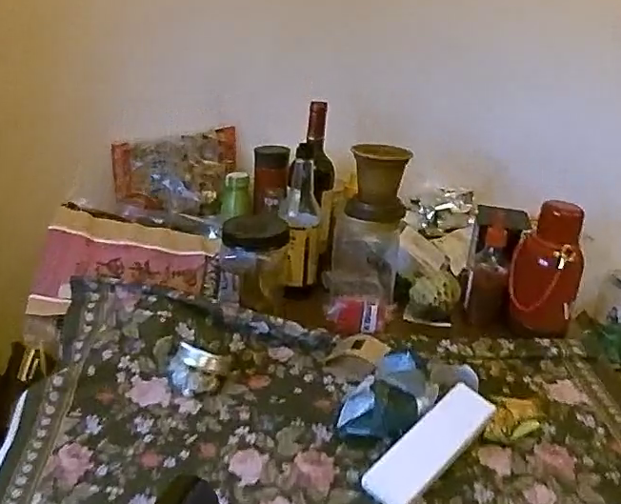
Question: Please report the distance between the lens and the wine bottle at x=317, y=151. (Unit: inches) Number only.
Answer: 35.1

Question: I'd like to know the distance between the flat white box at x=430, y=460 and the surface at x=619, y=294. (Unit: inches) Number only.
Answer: 30.4

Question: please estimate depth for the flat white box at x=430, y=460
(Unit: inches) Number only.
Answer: 20.5

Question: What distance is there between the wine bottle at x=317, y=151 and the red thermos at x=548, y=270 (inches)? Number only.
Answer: 15.2

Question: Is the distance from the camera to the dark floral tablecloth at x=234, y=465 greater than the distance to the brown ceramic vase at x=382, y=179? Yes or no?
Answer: no

